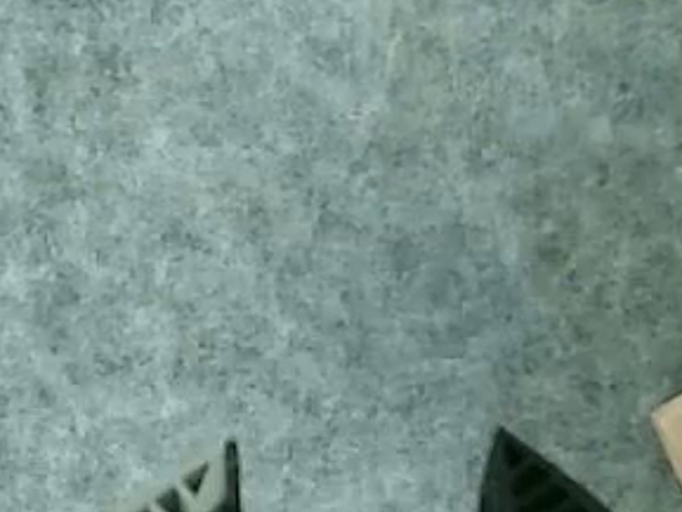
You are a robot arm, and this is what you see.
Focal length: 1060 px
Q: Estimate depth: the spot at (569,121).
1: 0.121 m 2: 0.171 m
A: 2
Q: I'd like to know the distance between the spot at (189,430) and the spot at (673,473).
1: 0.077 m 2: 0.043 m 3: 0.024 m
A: 1
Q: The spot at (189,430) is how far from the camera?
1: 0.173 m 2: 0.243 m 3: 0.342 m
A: 1
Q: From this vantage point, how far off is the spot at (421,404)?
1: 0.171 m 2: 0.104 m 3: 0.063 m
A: 1
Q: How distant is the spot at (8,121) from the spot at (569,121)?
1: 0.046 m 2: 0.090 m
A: 2
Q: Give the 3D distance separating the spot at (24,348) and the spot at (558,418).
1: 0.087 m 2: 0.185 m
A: 1
